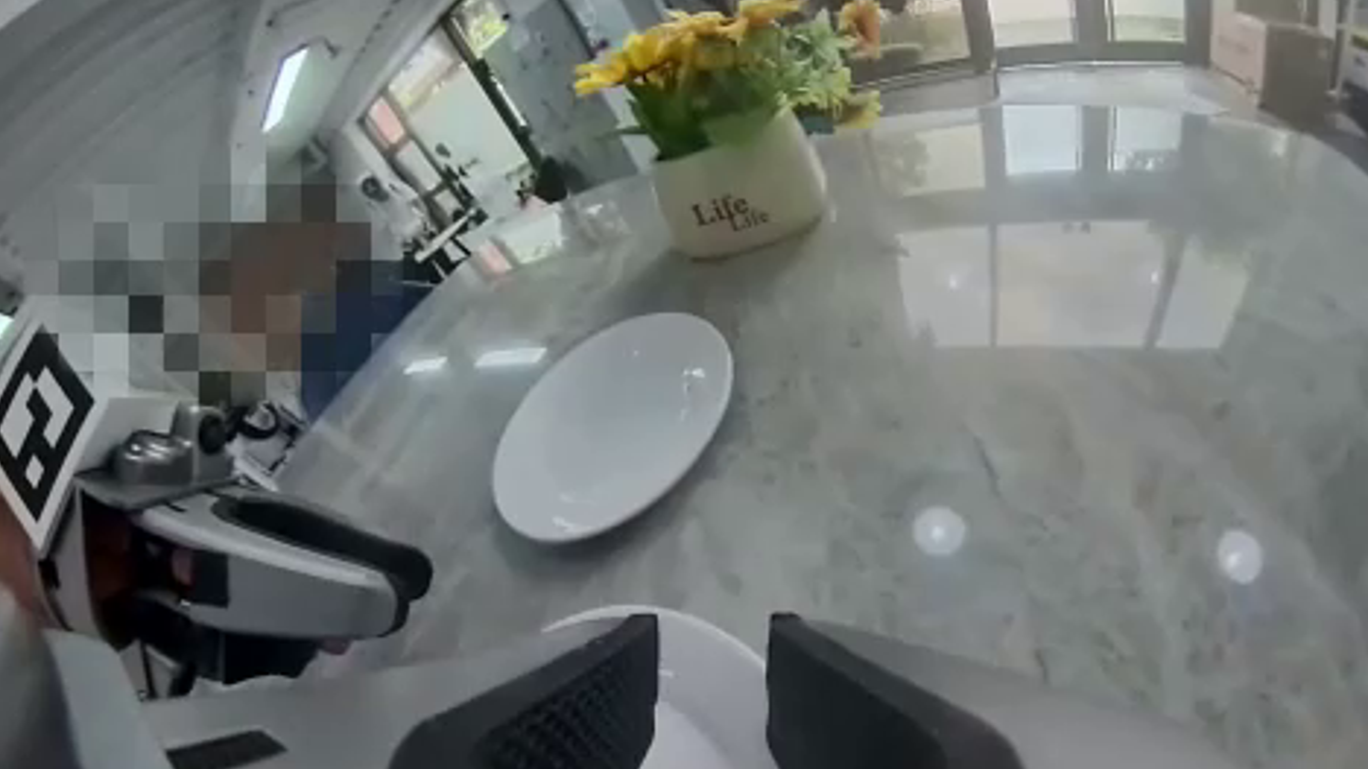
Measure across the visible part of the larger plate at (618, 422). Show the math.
True size ≈ 15.1 cm
Edges: (511, 529), (712, 328)
Size in the image = √((712 − 511)² + (529 − 328)²) = 284 px
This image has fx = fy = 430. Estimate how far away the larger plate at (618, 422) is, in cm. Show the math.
Distance = focal length × true size / size in the image = 430 × 15.1 / 284 = 22.9 cm
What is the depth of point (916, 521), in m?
0.140
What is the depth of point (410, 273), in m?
1.566
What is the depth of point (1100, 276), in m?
0.167
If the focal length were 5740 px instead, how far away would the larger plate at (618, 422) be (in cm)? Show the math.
Distance = focal length × true size / size in the image = 5740 × 15.1 / 284 = 305.2 cm
